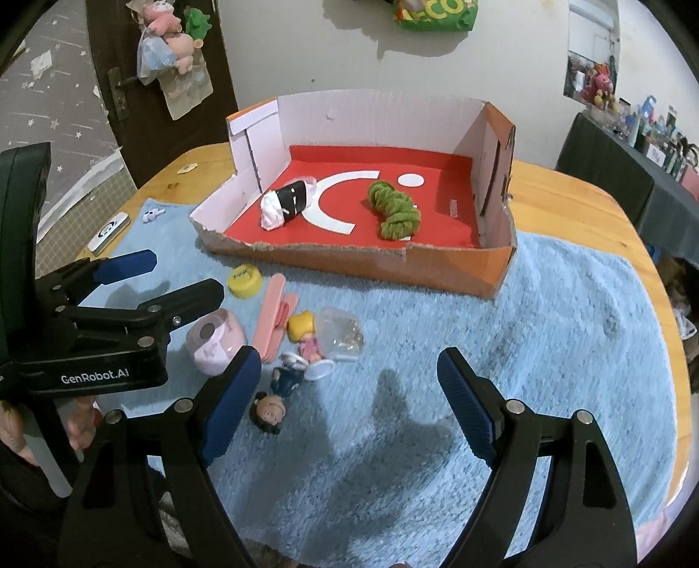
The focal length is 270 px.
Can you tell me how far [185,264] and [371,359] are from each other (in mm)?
216

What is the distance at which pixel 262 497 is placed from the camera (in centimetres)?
11.4

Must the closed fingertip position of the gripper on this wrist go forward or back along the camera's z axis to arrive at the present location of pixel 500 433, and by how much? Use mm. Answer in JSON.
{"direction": "back", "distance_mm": 69}

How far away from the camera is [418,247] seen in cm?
15.6

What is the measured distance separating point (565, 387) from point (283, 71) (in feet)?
5.226

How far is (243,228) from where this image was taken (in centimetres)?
27.1

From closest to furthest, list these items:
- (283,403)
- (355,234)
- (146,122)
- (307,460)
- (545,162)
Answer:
(307,460)
(283,403)
(355,234)
(146,122)
(545,162)

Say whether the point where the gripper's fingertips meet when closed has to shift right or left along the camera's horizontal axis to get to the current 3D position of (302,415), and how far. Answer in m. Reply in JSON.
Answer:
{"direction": "left", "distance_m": 0.028}

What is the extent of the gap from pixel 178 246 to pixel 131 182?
0.948 m

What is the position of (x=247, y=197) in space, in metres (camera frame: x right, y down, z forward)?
(-0.122, -0.100, 0.306)

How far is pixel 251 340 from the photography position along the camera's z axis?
0.189 meters

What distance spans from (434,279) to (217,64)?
1.667m

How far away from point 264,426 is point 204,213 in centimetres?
20.9

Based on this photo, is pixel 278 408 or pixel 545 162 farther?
pixel 545 162

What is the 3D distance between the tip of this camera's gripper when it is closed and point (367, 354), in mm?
49

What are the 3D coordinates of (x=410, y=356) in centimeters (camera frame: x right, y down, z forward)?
(4.2, 5.1, 17.0)

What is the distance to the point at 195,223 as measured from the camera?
0.733 feet

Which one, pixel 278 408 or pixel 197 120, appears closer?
pixel 278 408

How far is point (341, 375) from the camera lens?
16.6 centimetres

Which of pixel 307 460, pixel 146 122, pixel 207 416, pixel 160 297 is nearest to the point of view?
pixel 207 416

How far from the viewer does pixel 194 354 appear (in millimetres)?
160

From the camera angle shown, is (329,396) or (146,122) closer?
(329,396)

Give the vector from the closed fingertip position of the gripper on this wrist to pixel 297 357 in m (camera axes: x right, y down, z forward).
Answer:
(-0.031, 0.011, 0.030)

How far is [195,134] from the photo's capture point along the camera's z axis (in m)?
1.110

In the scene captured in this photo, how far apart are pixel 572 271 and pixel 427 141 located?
0.231 m

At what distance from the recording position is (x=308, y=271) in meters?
0.229

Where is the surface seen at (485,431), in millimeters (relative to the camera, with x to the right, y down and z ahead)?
(41, 45, 63)
